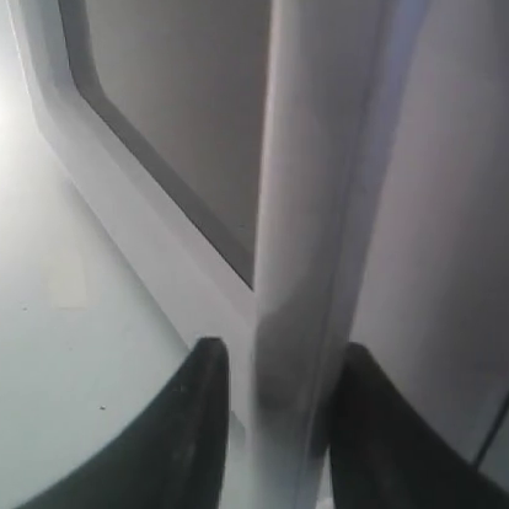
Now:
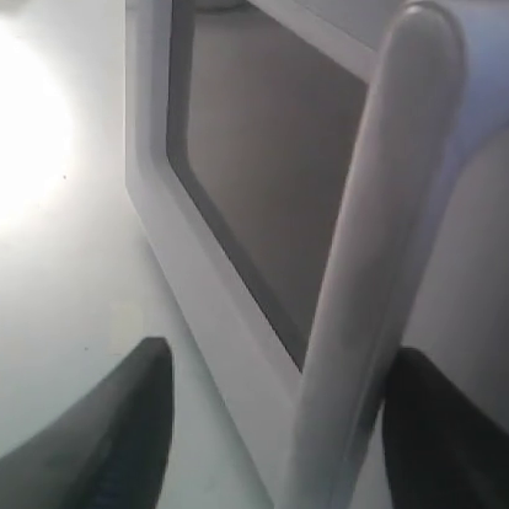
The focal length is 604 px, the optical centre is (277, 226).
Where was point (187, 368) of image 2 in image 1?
[139, 310]
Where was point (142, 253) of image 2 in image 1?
[70, 198]
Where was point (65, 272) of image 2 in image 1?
out of view
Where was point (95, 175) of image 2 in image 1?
[3, 119]
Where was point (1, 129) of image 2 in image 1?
out of view
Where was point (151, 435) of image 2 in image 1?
on the gripper
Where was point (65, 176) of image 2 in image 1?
out of view
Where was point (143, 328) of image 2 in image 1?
[85, 277]
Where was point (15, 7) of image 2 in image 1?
out of view
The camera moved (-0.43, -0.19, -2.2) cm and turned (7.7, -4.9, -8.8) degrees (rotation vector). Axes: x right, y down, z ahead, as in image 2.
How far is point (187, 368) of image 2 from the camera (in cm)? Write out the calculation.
Same point in image 1: (139, 310)
Lens distortion: small
Corrected for the turn = (139, 310) rotated by (-7.7, 4.9, 8.8) degrees = (172, 374)
Parallax in x = 172 − 187 = -15 px
Pixels from centre = 172 − 277 = -105 px
Depth = (focal length × move right − pixels from centre × move ahead) / parallax = (604 × (-0.43) − (-105) × (-2.2)) / (-15) = (-259.72 − 231) / (-15) = -490.72 / (-15) = 32.7 cm
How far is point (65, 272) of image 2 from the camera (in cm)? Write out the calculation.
Same point in image 1: out of view, so can't triangulate
Depth ≈ 39.2 cm
